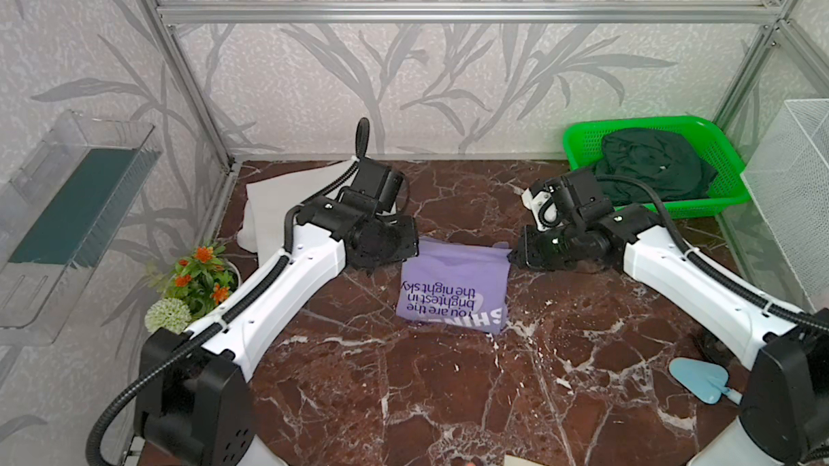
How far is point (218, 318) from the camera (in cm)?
45.6
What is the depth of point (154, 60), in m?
0.997
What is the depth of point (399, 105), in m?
1.176
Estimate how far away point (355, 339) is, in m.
0.934
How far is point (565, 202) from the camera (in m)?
0.695
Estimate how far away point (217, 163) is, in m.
1.250
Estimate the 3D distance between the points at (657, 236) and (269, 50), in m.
0.858
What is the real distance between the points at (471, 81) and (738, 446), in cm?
83.1
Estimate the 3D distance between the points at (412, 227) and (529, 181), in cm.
51.7
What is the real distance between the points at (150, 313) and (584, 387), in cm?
73.4
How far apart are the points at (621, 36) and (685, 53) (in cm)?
15.8
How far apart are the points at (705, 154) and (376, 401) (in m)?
0.930
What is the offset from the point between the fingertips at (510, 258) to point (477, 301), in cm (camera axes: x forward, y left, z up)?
3.3, 5.5, -8.0
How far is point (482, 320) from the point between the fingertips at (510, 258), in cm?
13.3
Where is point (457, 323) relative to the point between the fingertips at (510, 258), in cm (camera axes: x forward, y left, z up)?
5.4, 9.1, -12.5
